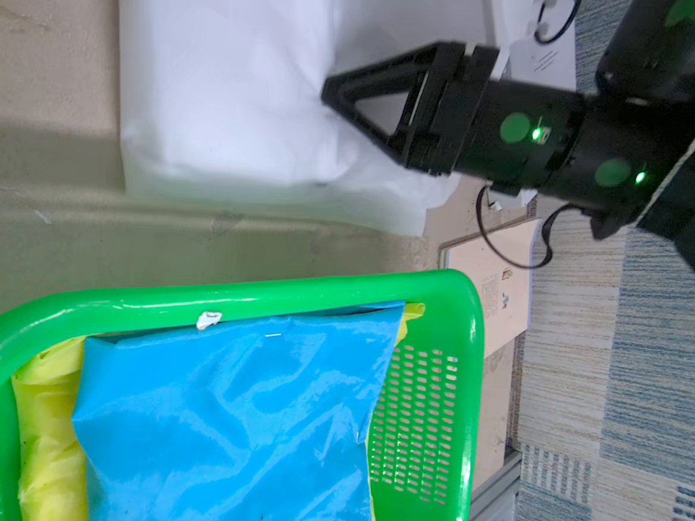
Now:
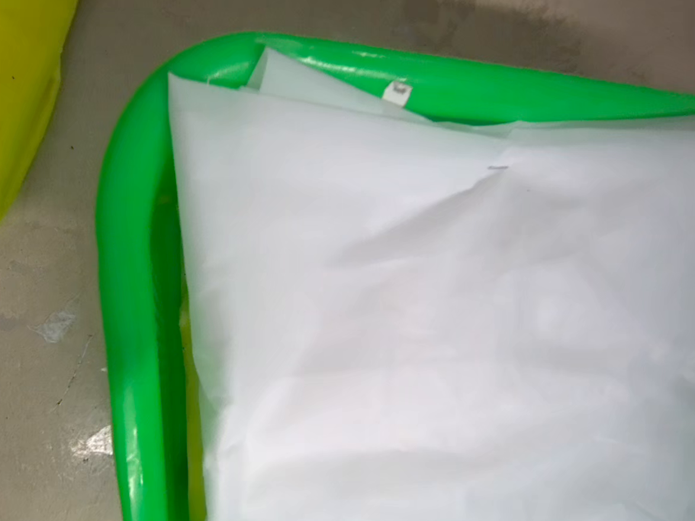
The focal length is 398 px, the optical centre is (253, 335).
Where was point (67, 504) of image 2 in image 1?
out of view
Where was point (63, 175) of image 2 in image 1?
out of view
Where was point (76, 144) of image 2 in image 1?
out of view
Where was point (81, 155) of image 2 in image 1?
out of view
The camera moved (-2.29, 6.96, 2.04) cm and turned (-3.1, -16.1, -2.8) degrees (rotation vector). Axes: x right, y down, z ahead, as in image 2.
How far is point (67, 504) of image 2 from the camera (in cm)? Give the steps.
Same point in image 1: out of view, so can't triangulate
Depth by eye ≈ 23.5 cm
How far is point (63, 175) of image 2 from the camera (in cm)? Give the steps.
Same point in image 1: out of view, so can't triangulate
Depth by eye ≈ 20.2 cm
